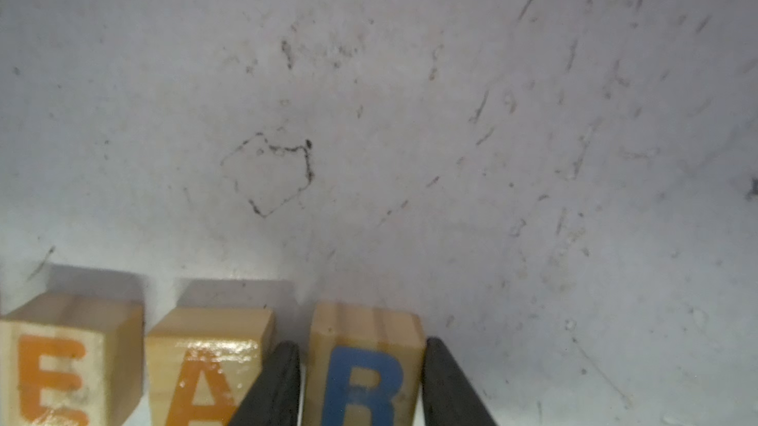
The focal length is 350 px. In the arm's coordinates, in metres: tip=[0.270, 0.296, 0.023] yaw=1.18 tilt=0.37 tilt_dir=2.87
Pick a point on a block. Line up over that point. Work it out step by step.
Block: pixel (367, 344)
Spot straight below the gripper: (358, 359)
Error right in the image ≈ 0.003 m
Error up in the image ≈ 0.008 m
Image right, in the arm's axes = (cos(yaw), sin(yaw)) = (cos(1.18), sin(1.18)) = (0.381, 0.925)
Image up, in the arm's axes = (-sin(yaw), cos(yaw)) = (-0.925, 0.381)
Move = error right × image right + error up × image up = 0.003 × (0.381, 0.925) + 0.008 × (-0.925, 0.381) = (-0.006, 0.006) m
Goal = tip + move = (0.270, 0.296) + (-0.006, 0.006) = (0.264, 0.302) m
Distance to move = √((-0.006)² + 0.006²) = 0.008 m
Lined up to begin with (within 0.02 m)? 0.008 < 0.02, so yes
